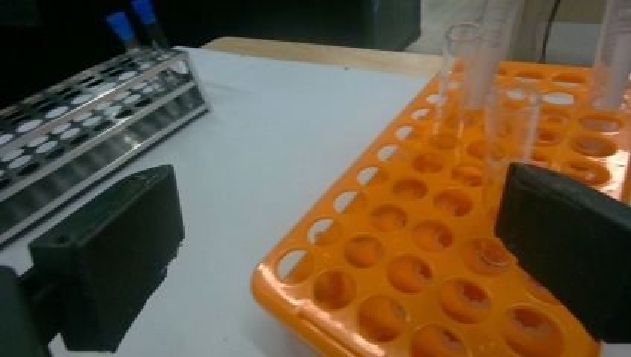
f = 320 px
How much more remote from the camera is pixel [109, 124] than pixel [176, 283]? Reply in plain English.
The gap is 0.102 m.
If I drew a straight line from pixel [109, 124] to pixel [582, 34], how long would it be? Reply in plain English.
roughly 1.654 m
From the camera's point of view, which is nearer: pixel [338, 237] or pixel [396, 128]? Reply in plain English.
Pixel [338, 237] sits closer.
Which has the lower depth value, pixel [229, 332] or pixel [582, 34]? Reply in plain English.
Pixel [229, 332] is closer to the camera.
